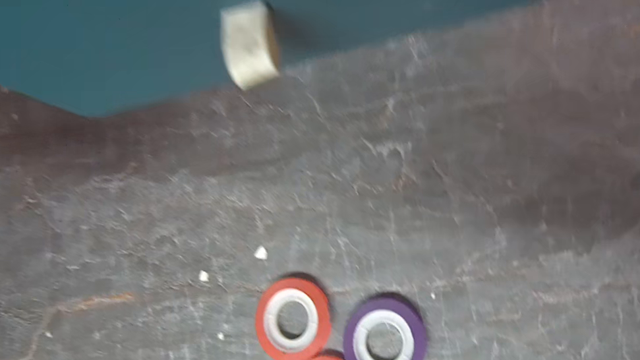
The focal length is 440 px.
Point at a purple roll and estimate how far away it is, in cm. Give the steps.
Location: (386, 310)
Edge pixels: (343, 342), (426, 342)
Apparent span = 426 - 343 = 83 px
True span ≈ 5.5 cm
Distance from the camera = focal length · true span / apparent span = 440 · 5.5 / 83 = 29.2 cm
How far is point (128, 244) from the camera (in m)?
0.348
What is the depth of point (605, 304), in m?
0.268
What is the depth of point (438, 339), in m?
0.289
